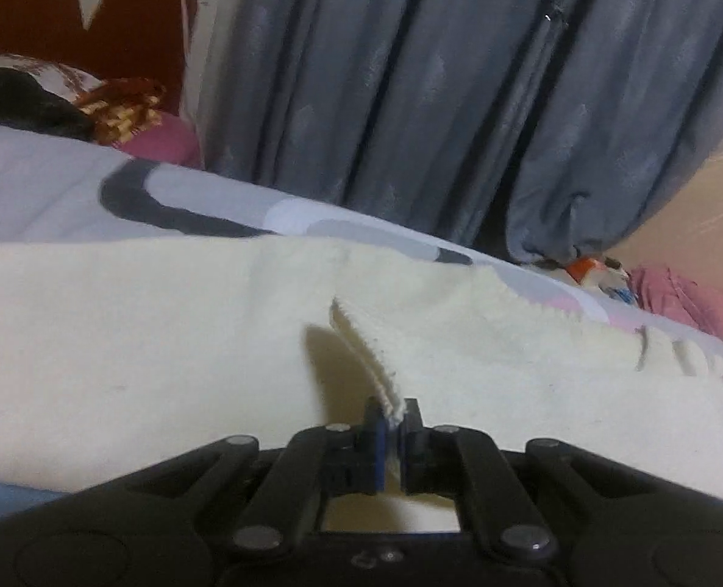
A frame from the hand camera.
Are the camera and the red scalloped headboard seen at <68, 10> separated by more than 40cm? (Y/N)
Y

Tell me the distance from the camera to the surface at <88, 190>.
approx. 24.0cm

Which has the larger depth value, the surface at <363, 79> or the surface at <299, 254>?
the surface at <363, 79>

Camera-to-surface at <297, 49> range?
approx. 93.1cm

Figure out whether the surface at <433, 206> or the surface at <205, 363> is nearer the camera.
the surface at <205, 363>

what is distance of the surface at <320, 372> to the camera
approx. 19.3cm

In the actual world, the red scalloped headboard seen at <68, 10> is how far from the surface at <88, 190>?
approx. 110.6cm

